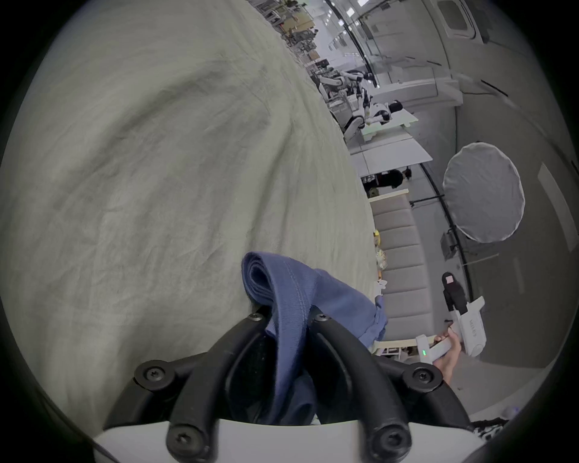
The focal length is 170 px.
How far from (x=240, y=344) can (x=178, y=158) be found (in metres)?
0.103

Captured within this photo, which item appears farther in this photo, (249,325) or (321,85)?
(321,85)

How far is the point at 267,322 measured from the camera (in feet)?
0.290

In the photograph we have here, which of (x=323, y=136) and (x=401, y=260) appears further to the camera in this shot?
(x=401, y=260)

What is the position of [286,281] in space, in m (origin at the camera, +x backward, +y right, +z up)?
(-0.100, -0.002, -0.029)

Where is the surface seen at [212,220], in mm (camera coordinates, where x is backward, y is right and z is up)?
(-93, -45, 7)

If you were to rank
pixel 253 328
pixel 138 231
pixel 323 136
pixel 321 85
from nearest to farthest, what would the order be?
pixel 138 231
pixel 253 328
pixel 323 136
pixel 321 85

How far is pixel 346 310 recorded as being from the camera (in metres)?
0.161

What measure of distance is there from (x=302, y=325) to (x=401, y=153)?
11.418 ft

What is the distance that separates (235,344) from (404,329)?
3.917 ft

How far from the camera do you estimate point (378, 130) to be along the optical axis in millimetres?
2924

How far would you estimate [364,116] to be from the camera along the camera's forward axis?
210.5 centimetres

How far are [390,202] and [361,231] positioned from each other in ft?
2.860

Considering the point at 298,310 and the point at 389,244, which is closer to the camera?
the point at 298,310

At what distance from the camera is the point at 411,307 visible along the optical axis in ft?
2.791

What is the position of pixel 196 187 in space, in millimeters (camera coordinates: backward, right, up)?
(-86, -53, 26)

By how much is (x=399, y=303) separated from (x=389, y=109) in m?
2.771

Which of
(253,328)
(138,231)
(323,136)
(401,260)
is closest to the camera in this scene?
(138,231)

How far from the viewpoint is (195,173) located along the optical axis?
0.087 metres

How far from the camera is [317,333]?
0.246 ft

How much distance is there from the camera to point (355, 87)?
2079 mm

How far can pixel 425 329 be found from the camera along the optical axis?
72.5cm
